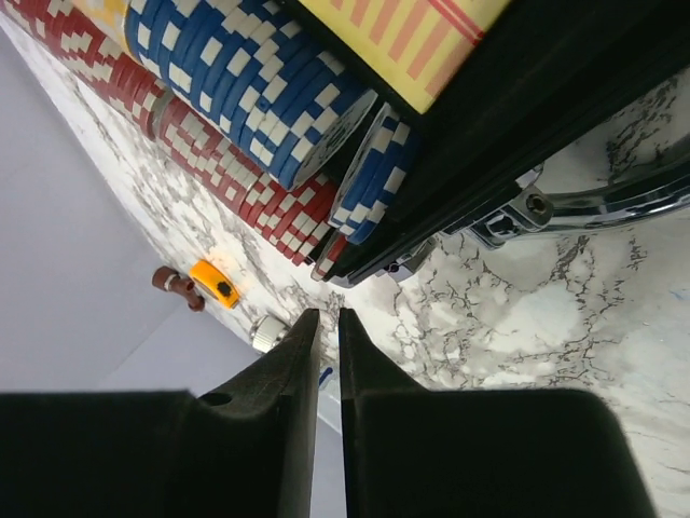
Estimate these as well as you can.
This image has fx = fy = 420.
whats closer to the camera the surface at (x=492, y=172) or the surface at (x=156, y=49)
surface at (x=492, y=172)
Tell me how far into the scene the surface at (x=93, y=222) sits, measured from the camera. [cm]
53.6
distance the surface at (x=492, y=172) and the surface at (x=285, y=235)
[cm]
7.8
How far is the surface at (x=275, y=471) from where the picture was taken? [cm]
6.2
